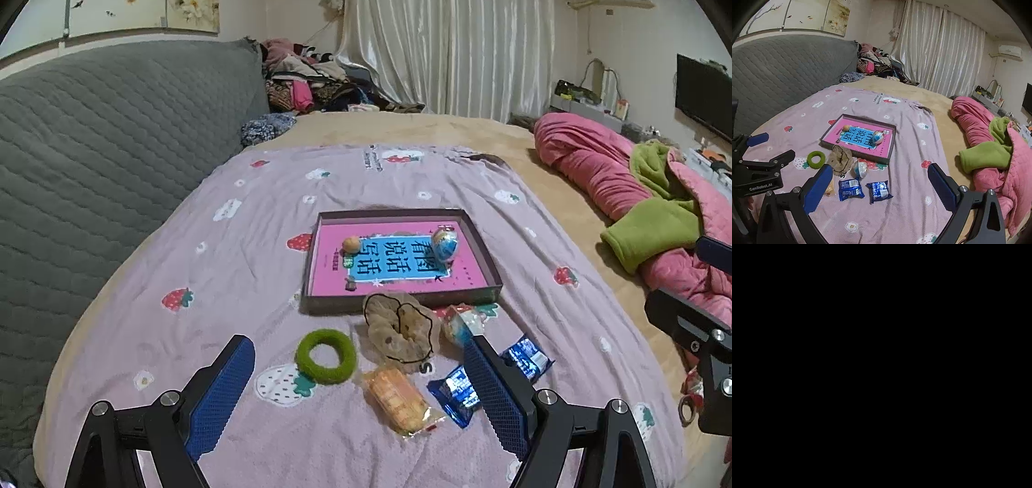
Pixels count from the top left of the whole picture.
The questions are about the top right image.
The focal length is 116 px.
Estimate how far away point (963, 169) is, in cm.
43.6
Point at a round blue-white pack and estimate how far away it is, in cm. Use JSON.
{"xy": [860, 168], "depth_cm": 33.7}
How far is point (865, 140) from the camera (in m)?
0.511
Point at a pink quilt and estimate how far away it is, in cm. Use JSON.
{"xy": [975, 120], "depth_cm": 61.0}
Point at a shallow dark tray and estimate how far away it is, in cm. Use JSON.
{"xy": [890, 150], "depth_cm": 48.2}
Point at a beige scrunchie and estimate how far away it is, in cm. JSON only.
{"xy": [841, 159], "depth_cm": 38.1}
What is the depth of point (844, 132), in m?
0.535
